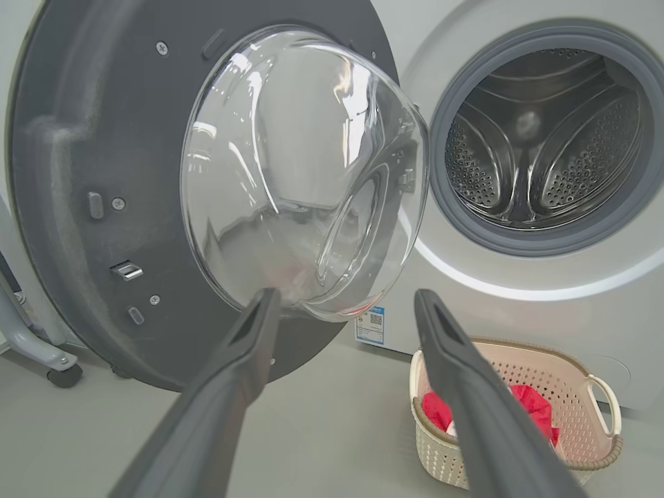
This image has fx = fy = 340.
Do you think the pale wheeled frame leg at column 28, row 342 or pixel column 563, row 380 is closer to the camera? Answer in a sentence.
Comparing the pale wheeled frame leg at column 28, row 342 with pixel column 563, row 380, the nearer to the camera is pixel column 563, row 380.
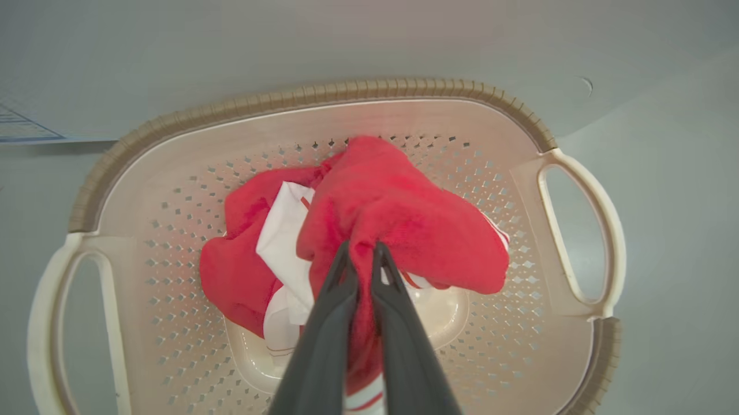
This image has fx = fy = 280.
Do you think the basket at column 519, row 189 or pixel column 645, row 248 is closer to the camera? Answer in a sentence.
Comparing the basket at column 519, row 189 with pixel column 645, row 248, the nearer to the camera is the basket at column 519, row 189.
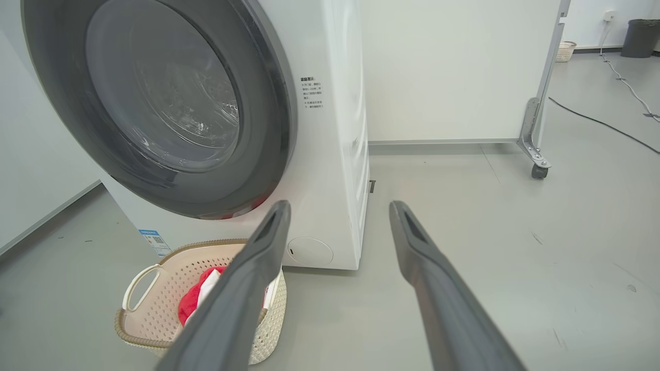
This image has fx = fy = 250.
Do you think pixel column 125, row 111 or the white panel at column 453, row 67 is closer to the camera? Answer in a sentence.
Comparing pixel column 125, row 111 with the white panel at column 453, row 67, the nearer to the camera is pixel column 125, row 111.
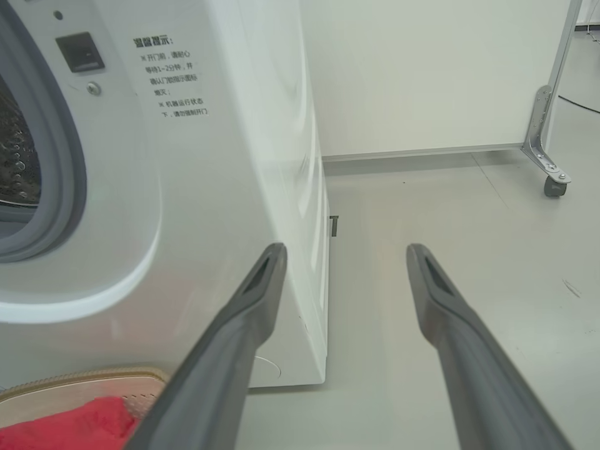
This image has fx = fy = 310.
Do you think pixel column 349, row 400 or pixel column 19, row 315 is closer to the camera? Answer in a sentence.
Comparing pixel column 349, row 400 with pixel column 19, row 315, the nearer to the camera is pixel column 19, row 315.
